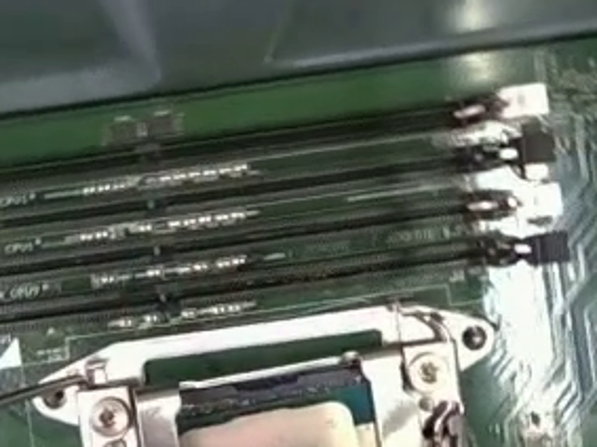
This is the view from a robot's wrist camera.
the surface at <39, 36> depth from viewpoint (inches) ... 5.0
the surface at <334, 256> depth from viewpoint (inches) ... 7.4
the surface at <568, 30> depth from viewpoint (inches) ... 7.4
